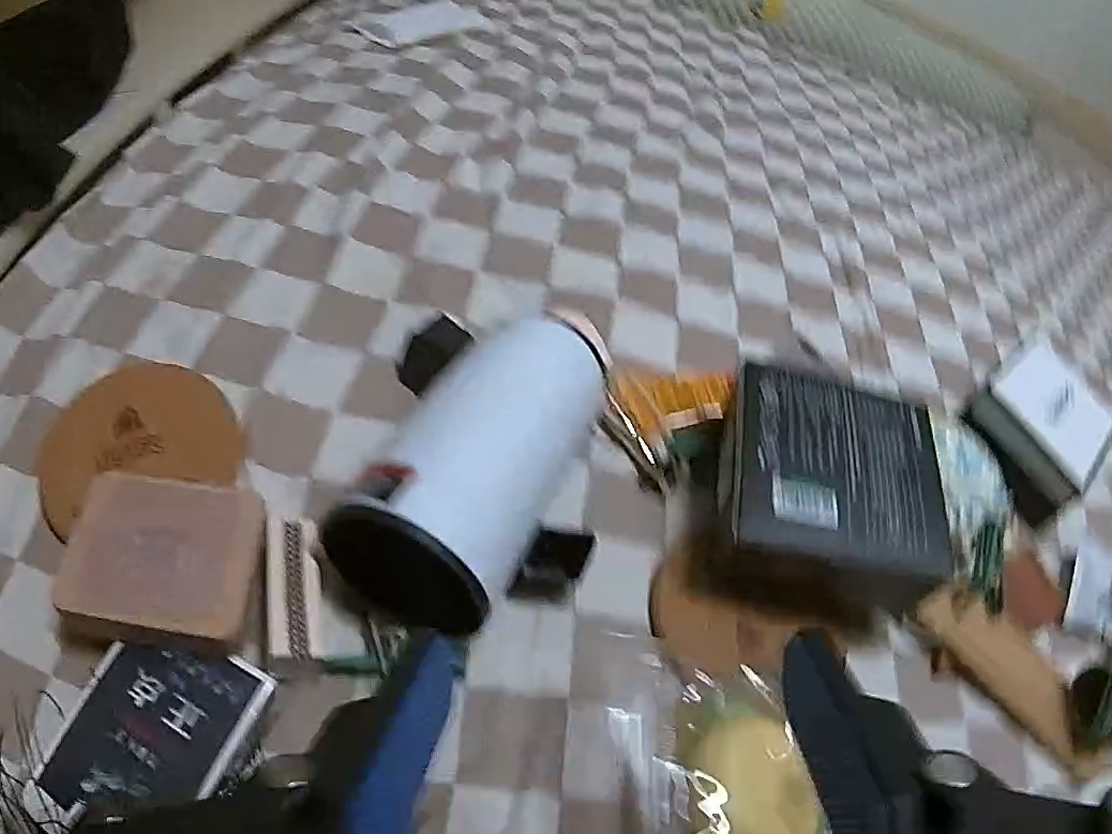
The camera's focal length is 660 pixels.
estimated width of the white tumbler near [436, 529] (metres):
0.058
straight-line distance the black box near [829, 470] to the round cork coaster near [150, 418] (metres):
0.293
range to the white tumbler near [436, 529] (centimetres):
19.5
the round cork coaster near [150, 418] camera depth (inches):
9.1
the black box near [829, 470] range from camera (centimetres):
26.9
